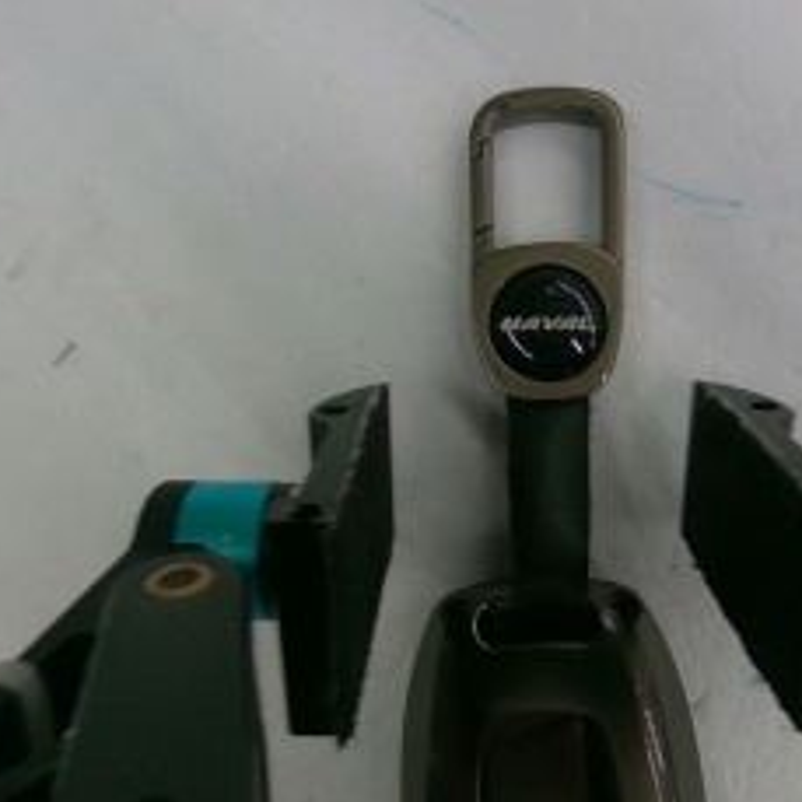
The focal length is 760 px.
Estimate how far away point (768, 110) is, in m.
0.109
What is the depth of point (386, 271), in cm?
11.4
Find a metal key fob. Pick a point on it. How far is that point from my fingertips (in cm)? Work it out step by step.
Where the fingertips would meet: at (521, 460), depth ≈ 11.2 cm
Metal key fob: at (548, 285), depth ≈ 10.4 cm
Ahead = object depth − fingertip depth = 10.4 − 11.2 = -0.8 cm
Right of the fingertips ≈ 0.3 cm
Down from the fingertips ≈ -2.4 cm
Distance = √(ahead² + right² + down²) = √((-0.8)² + 0.3² + (-2.4)²) = 2.5 cm
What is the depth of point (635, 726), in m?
0.097
